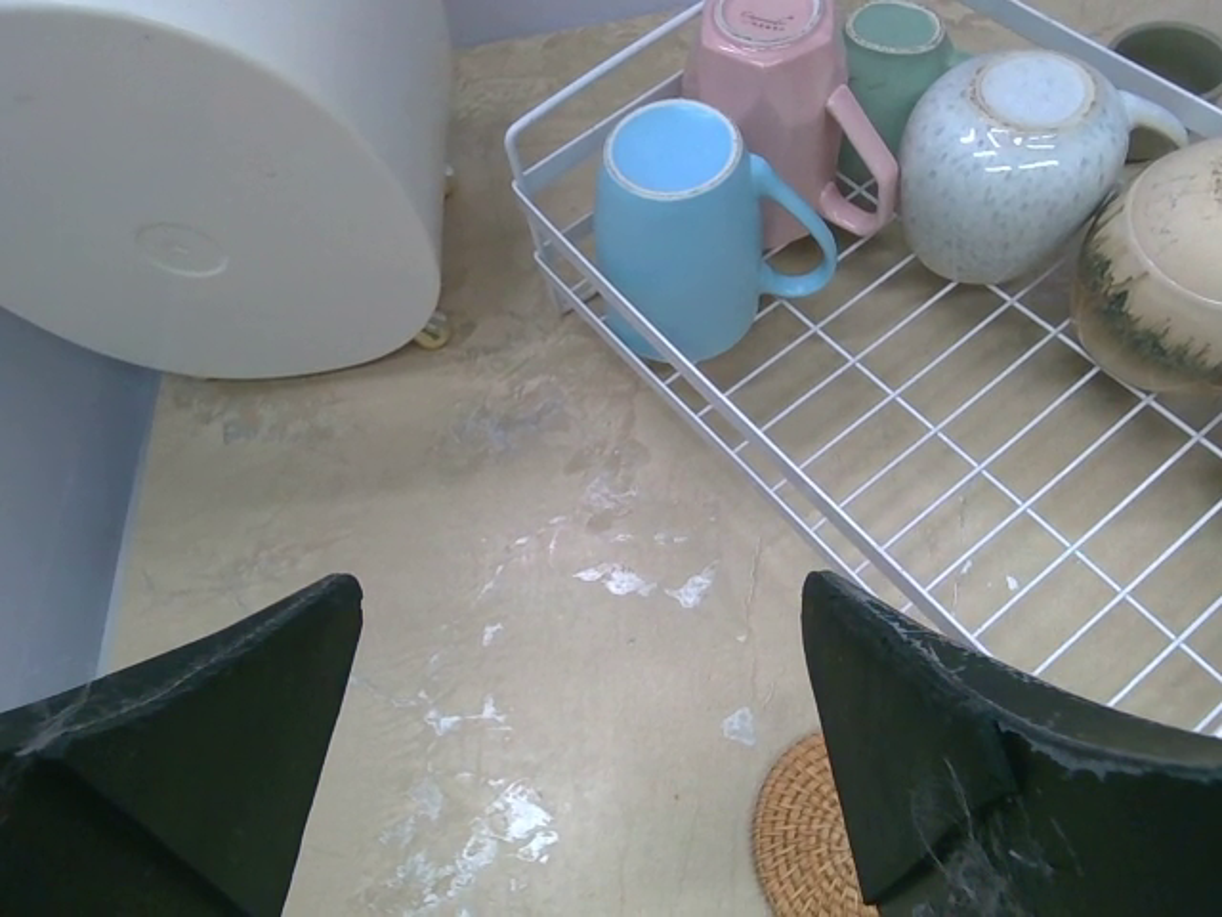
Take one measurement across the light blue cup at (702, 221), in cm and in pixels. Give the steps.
True size ≈ 8.3 cm
Opposite edges: (624, 295), (765, 163)
Size in pixels = sqrt((765 - 624)^2 + (295 - 163)^2) = 193 px
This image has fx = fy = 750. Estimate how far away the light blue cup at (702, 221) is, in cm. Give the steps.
Distance = focal length * true size / size in pixels = 750 * 8.3 / 193 = 32.3 cm
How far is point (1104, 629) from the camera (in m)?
0.35
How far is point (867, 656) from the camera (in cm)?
11.0
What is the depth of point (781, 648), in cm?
36.6
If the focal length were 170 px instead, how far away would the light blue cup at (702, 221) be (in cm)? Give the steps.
Distance = focal length * true size / size in pixels = 170 * 8.3 / 193 = 7.3 cm
